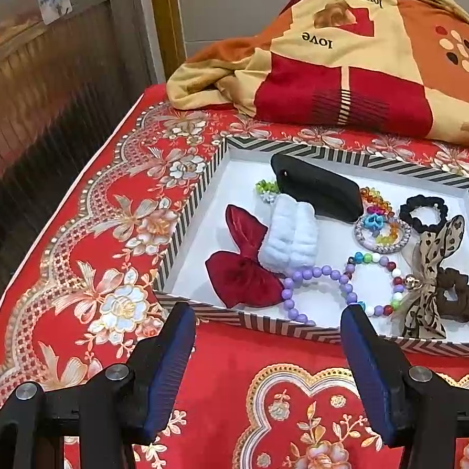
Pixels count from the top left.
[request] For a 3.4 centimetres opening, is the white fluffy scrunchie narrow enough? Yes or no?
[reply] No.
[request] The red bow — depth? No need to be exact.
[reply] 27 centimetres.
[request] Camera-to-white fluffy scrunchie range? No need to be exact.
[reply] 28 centimetres.
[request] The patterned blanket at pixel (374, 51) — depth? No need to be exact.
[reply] 47 centimetres.
